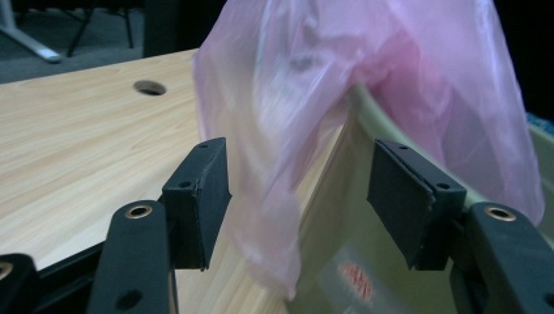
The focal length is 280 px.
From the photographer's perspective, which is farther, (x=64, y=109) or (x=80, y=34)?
(x=80, y=34)

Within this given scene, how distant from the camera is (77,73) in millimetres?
422

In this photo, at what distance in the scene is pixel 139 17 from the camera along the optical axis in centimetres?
229.7

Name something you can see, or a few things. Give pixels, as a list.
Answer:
- bag (366, 59)

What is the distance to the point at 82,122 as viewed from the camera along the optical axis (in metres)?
0.349

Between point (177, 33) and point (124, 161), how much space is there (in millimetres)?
1387

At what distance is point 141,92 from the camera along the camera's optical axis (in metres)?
0.442

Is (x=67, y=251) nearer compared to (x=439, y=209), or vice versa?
(x=439, y=209)

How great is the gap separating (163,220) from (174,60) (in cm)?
56.9

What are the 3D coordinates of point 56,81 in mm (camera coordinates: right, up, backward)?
(-307, 105, -392)

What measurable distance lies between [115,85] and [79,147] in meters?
0.153

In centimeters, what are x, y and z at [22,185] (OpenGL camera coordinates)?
(-23.6, -2.6, -26.1)

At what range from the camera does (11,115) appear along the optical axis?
319 millimetres

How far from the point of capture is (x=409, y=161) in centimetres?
8.4

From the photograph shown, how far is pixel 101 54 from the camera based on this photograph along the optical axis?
69.13 inches

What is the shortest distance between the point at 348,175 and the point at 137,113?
0.340 meters

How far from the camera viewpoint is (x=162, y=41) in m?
1.487

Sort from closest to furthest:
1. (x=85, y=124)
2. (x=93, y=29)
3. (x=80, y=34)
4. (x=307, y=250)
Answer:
1. (x=307, y=250)
2. (x=85, y=124)
3. (x=80, y=34)
4. (x=93, y=29)
